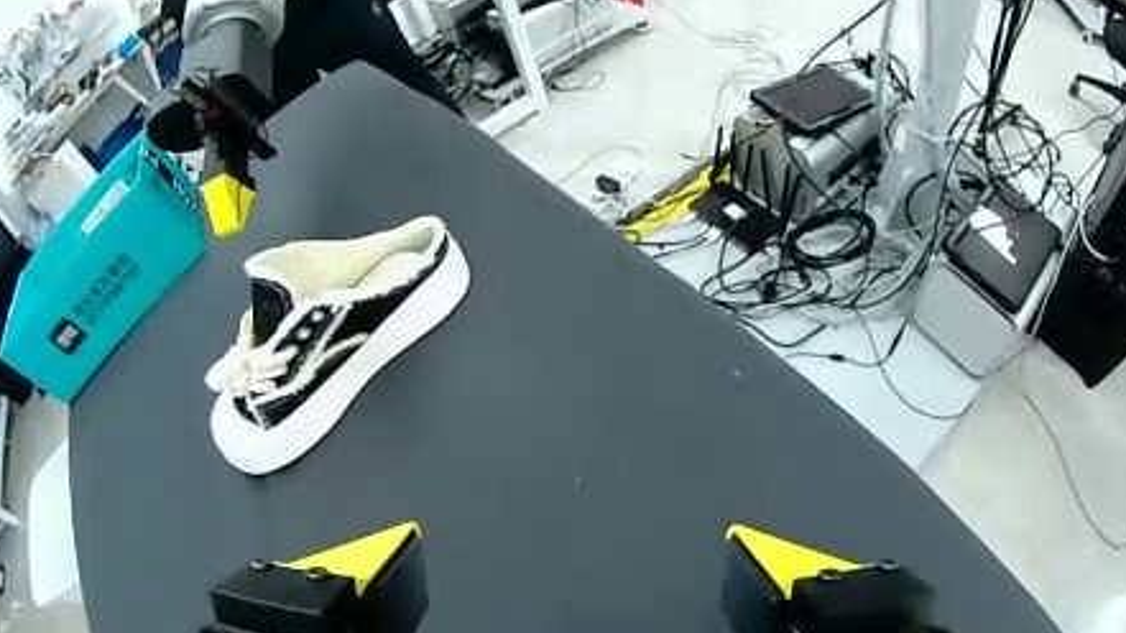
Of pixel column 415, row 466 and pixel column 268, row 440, pixel column 268, row 440 is higher.
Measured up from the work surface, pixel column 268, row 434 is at 0.041 m.
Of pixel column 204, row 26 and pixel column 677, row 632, pixel column 677, row 632 is lower.
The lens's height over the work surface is 0.324 m.
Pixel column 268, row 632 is 0.259 m above the work surface.
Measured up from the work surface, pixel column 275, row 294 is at 0.114 m.
